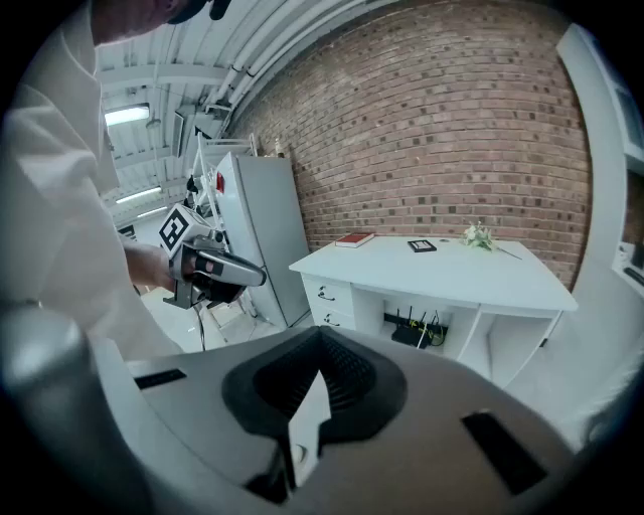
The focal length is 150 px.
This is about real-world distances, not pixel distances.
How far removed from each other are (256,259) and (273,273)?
18.2 centimetres

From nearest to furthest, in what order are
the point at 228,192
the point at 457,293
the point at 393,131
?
the point at 457,293 → the point at 393,131 → the point at 228,192

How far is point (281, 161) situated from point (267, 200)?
0.392m

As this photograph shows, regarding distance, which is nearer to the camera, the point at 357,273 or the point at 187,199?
the point at 357,273

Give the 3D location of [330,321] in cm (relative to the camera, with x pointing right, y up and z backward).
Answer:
(4.6, -39.7, -86.9)

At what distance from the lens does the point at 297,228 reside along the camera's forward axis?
134.8 centimetres

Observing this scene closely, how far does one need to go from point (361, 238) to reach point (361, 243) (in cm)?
3.7

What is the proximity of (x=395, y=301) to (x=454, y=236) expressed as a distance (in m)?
0.608

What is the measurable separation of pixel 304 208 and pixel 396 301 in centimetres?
113.6

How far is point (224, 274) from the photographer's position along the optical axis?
7.76 inches

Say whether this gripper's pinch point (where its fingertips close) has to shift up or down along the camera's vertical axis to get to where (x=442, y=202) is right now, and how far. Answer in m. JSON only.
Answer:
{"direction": "up", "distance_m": 0.360}

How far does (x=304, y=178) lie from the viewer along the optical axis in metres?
1.278

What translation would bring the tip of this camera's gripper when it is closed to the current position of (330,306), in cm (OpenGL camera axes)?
(4.9, -22.8, -70.4)

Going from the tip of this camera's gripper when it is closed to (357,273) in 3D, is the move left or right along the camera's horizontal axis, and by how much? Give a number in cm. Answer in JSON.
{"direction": "right", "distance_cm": 15.0}

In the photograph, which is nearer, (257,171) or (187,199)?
(257,171)

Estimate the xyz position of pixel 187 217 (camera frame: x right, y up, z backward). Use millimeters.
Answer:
(-210, 58, -187)

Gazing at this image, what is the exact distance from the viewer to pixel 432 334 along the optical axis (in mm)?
914

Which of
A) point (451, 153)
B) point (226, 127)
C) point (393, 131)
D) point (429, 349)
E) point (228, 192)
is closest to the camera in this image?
point (451, 153)

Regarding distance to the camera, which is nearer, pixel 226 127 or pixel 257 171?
pixel 257 171

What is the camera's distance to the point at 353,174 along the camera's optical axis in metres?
1.003

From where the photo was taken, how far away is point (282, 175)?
46.40 inches

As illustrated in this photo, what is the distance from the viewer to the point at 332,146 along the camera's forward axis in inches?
39.63

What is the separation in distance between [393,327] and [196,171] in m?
2.599

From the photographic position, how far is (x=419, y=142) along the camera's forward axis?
0.674 meters

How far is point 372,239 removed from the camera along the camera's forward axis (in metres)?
1.008

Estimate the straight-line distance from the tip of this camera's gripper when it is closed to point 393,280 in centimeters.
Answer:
48.3

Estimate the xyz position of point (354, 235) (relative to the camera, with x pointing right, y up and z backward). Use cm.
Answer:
(22.6, 13.8, -106.4)
